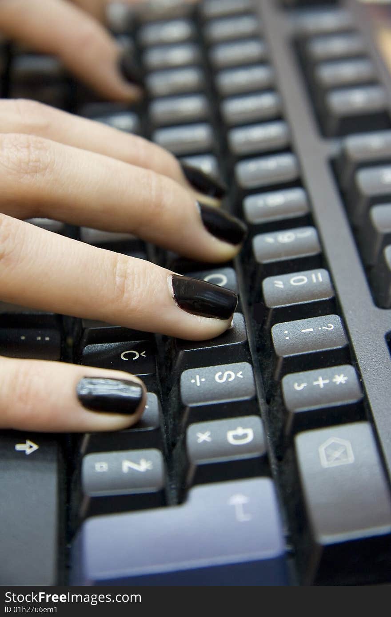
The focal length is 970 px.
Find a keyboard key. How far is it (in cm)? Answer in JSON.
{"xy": [189, 550], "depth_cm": 15.8}
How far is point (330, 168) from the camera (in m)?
0.22
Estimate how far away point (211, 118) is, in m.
0.23
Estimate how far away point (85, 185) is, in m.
0.20
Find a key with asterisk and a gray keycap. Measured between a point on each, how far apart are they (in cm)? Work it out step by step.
Key with asterisk: at (319, 399), depth ~ 17.0 cm
Gray keycap: at (122, 472), depth ~ 16.5 cm
Offset in the image plane ~ 3.6 cm
Depth offset = 17.0 - 16.5 = 0.5 cm
Straight-line distance = sqrt(offset in the image plane**2 + depth offset**2) = sqrt(3.6**2 + 0.5**2) = 3.6 cm
